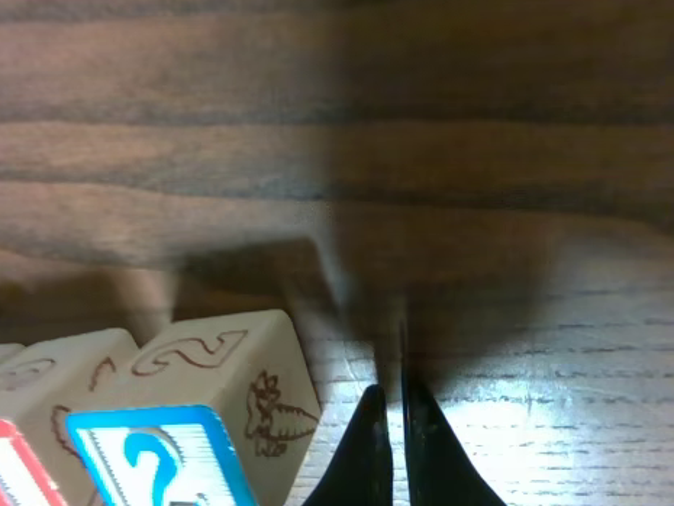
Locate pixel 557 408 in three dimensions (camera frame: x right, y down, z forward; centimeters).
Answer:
(4.4, 3.1, 9.0)

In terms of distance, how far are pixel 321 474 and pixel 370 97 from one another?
87 millimetres

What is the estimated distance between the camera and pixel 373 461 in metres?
0.065

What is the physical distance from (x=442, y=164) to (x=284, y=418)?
0.183ft

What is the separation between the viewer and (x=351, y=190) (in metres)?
0.086

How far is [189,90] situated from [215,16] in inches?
0.54

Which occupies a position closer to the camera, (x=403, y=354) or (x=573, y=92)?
(x=573, y=92)

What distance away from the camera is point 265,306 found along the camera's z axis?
100mm

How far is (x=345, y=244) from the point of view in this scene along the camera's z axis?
9.0 centimetres

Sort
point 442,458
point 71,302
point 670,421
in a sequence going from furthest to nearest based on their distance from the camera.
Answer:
point 71,302 → point 670,421 → point 442,458

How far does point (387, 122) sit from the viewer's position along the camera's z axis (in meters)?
0.079

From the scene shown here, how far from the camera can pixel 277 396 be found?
0.090 metres

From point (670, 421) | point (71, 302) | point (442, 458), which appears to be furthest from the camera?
point (71, 302)

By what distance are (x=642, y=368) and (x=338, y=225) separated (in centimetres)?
6.3

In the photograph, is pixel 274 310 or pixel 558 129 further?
pixel 274 310

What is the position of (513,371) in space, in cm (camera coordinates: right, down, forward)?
(3.5, 2.4, 9.0)

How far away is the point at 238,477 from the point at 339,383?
2.9 cm

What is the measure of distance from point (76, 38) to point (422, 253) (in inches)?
2.92

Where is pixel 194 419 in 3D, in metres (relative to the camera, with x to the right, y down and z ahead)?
(-0.022, 0.027, 0.077)

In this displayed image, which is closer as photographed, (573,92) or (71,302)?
(573,92)

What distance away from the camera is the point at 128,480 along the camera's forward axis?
87 mm

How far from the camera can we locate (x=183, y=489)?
8.4 centimetres

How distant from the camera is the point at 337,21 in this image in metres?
0.076
